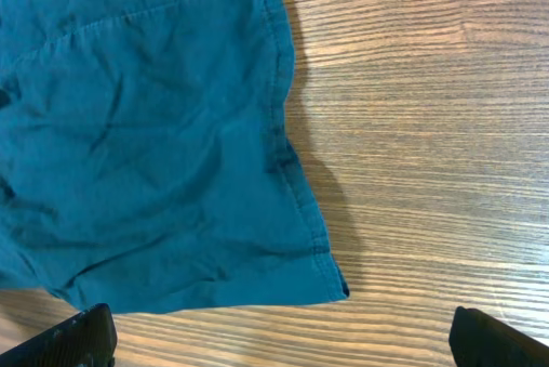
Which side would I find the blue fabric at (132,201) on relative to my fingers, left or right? I'm going with left.
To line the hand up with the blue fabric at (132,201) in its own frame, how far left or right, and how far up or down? You'd move 0.124m to the left and 0.047m down.
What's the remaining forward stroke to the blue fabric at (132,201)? Something like 0.172m.
